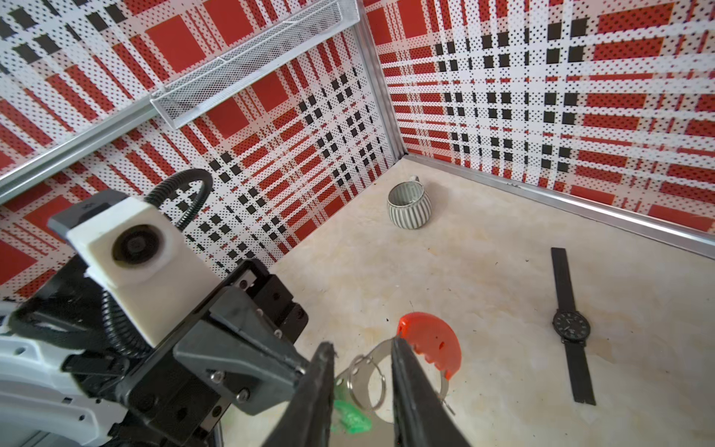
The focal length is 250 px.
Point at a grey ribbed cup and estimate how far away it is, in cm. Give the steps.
Pixel: (410, 219)
Edge pixels: (396, 185), (420, 226)
Size in pixels = √((420 − 396)² + (226 − 185)²) = 48 px
True size ≈ 10.9 cm
Depth = focal length × true size / size in pixels = 250 × 10.9 / 48 = 56.8 cm
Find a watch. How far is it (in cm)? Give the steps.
Pixel: (569, 323)
Edge pixels: (556, 331), (588, 322)
Size in pixels = √((588 − 556)² + (331 − 322)²) = 33 px
True size ≈ 4.3 cm
Depth = focal length × true size / size in pixels = 250 × 4.3 / 33 = 32.6 cm
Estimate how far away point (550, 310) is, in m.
0.374
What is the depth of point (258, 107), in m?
0.606
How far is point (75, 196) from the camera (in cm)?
48.8
